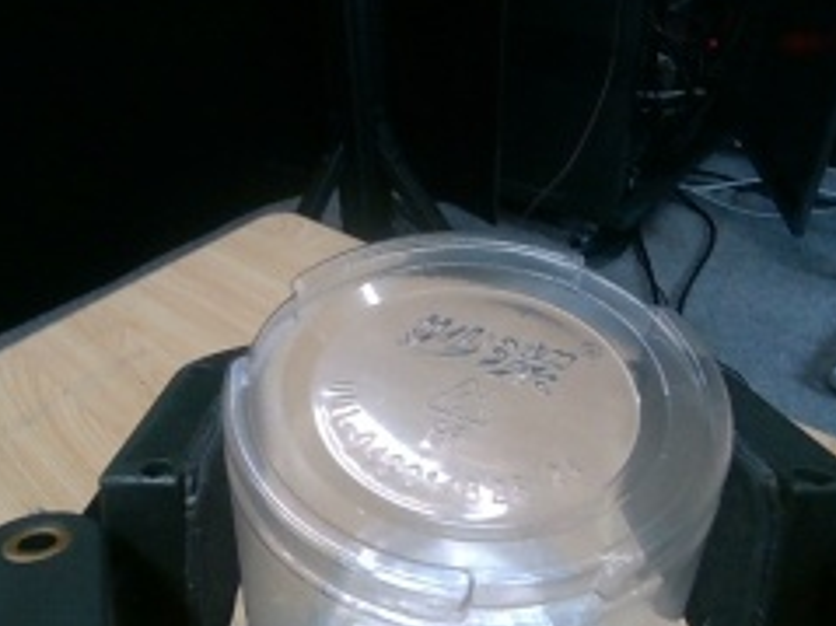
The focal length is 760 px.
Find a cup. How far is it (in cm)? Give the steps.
Location: (480, 410)
Edges: (236, 514), (711, 514)
Span in the image = 711 - 236 = 475 px
True span ≈ 4.9 cm
Distance = focal length · true span / span in the image = 760 · 4.9 / 475 = 7.8 cm
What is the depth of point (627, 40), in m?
1.338
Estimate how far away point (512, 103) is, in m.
1.490
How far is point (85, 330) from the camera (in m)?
0.522
